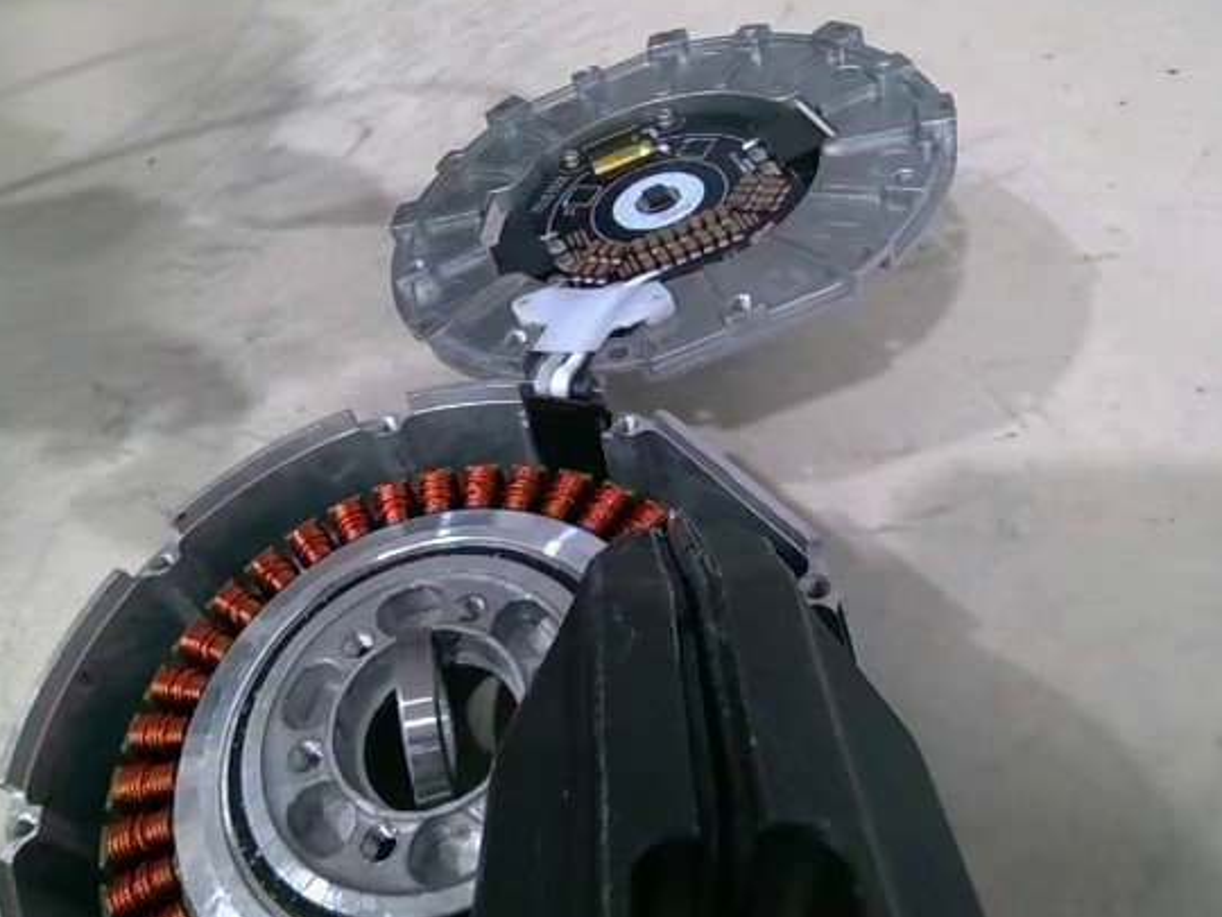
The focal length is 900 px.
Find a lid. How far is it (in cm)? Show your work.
Position in the image: (713, 189)
Opposite edges: (405, 318), (937, 89)
Size in pixels = √((937 - 405)² + (318 - 89)²) = 579 px
Physical size ≈ 9.1 cm
Distance from the camera = focal length · physical size / size in pixels = 900 · 9.1 / 579 = 14.1 cm
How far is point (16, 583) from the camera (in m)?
0.16
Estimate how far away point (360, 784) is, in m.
0.10
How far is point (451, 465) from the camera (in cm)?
13.1
